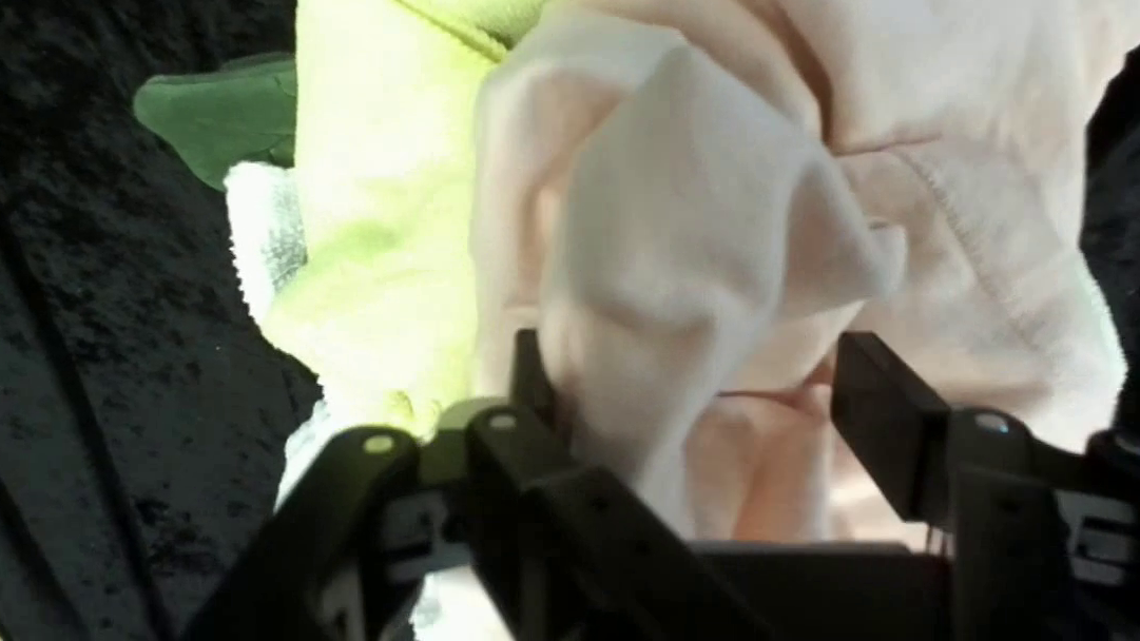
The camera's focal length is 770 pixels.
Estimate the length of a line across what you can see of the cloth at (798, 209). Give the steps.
True span ≈ 14.0 cm
Endpoints: (477, 205), (1080, 214)
Span in the image = √((1080 − 477)² + (214 − 205)²) = 603 px
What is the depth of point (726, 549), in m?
0.10
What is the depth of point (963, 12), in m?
0.17
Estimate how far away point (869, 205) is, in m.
0.17
